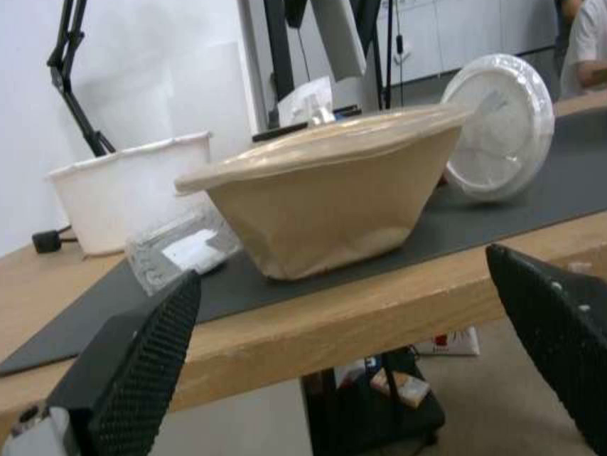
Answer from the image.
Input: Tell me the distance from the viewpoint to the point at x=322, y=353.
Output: 183 millimeters.
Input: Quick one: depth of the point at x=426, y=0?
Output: 2489 millimeters.
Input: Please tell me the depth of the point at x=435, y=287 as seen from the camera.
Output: 185 millimeters.
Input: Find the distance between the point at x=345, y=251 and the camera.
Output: 222 millimeters.
